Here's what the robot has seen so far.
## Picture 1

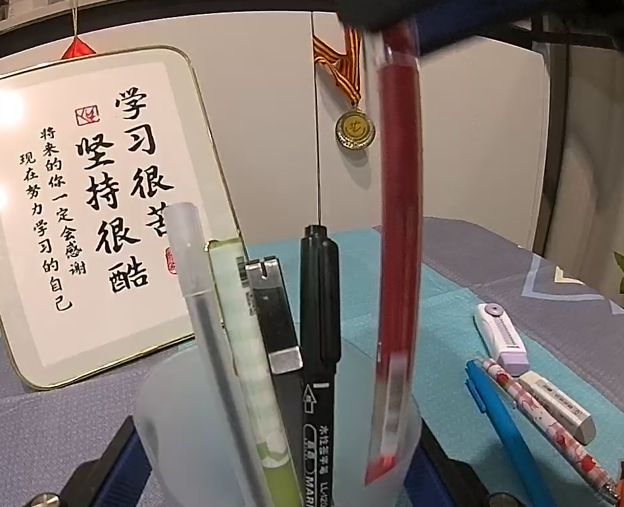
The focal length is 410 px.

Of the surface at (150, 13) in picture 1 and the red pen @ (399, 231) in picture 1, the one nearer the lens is the red pen @ (399, 231) in picture 1.
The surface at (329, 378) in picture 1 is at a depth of 107mm.
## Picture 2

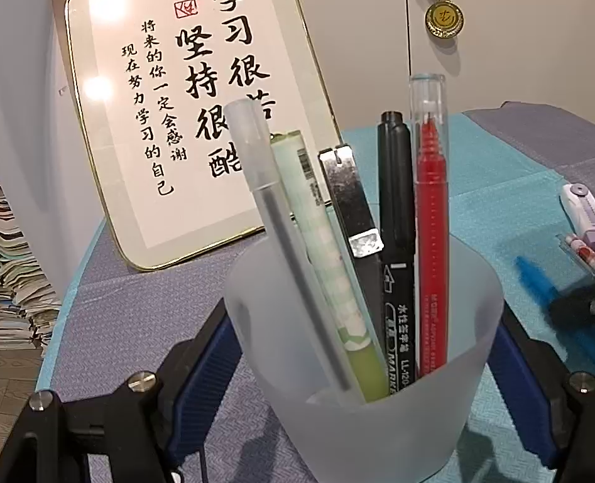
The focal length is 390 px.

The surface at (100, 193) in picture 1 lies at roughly 256mm from the camera.
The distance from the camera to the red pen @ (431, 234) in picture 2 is 99mm.
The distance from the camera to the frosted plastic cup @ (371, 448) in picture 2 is 91mm.
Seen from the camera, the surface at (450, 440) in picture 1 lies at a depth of 192mm.
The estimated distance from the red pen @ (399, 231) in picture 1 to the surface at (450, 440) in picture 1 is 161mm.
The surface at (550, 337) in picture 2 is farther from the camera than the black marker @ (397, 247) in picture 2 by 56mm.
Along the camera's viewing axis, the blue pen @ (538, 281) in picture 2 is 199mm out.
